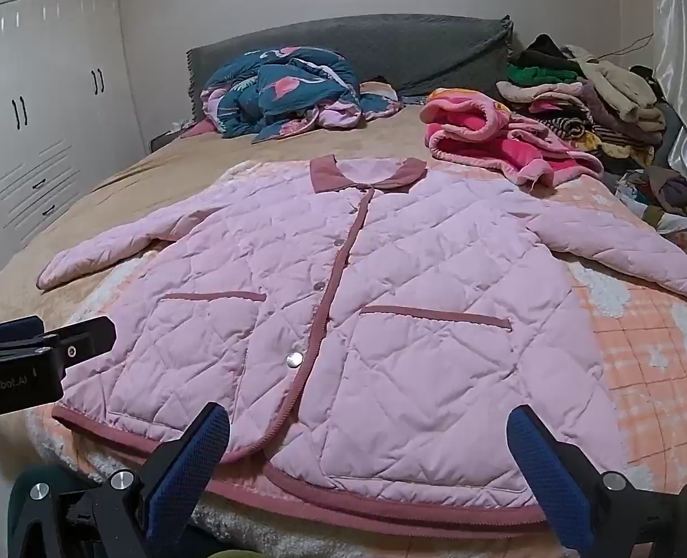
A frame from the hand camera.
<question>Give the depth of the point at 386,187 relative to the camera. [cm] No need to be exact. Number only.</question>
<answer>60</answer>
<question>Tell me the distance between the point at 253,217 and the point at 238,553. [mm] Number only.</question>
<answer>476</answer>
